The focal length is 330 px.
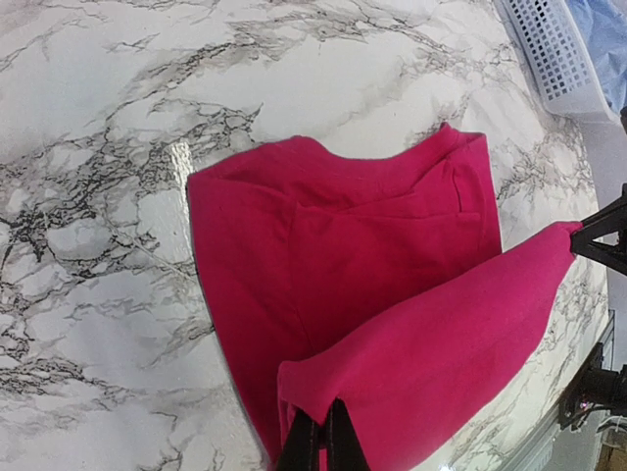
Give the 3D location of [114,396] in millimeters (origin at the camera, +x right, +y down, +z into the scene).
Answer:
(-120, 90, 153)

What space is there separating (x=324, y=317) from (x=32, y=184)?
19.6cm

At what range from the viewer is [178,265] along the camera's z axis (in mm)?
176

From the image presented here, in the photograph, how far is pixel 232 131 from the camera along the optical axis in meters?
0.194

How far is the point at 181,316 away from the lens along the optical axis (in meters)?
0.175

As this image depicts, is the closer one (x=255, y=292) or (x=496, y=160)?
(x=255, y=292)

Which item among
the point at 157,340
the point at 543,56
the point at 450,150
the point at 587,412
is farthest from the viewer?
the point at 587,412

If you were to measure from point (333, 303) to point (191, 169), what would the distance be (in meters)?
0.119

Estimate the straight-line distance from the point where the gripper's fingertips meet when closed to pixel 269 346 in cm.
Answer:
10.0

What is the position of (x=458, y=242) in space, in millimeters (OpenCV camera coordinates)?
(115, 1, 258)

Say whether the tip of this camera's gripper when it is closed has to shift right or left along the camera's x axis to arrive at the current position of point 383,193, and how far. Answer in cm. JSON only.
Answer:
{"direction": "right", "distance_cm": 4.4}

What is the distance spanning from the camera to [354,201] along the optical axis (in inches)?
8.56

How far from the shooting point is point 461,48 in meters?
0.304

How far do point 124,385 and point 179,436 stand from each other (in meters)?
0.046

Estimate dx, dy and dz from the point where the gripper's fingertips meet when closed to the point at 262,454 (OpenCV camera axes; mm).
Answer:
(-39, 89, 95)

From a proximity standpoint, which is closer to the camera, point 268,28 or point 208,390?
point 208,390

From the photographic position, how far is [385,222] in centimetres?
22.4

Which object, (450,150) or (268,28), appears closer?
(268,28)

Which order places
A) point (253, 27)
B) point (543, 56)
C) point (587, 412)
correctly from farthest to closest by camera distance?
point (587, 412), point (543, 56), point (253, 27)

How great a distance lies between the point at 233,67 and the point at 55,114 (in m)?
0.120

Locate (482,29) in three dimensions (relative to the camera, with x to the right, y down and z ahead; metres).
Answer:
(0.211, -0.274, 0.332)

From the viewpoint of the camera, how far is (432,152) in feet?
0.848

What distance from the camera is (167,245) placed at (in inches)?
6.86

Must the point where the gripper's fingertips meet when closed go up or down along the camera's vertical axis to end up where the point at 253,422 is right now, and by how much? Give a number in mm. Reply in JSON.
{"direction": "down", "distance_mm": 61}

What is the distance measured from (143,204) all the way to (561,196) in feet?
1.625

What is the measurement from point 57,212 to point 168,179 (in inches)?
2.79

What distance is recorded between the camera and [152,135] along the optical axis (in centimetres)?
17.2
